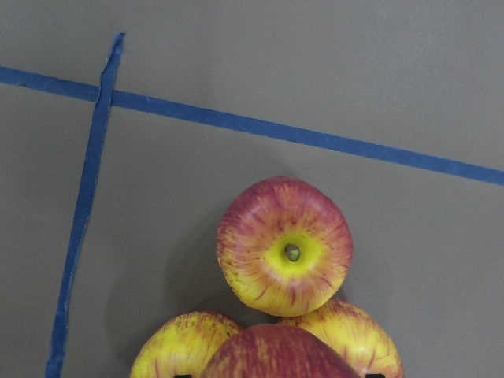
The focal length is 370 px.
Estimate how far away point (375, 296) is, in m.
0.230
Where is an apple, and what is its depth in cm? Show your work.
Position in the image: (286, 248)
Edge pixels: (235, 199), (331, 295)
Span in pixels = sqrt((331 - 235)**2 + (295 - 199)**2) = 136 px
Real span ~ 6.4 cm
Depth = focal length * real span / span in pixels = 370 * 6.4 / 136 = 17.4 cm
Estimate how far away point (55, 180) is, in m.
0.207
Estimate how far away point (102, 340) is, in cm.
21.2
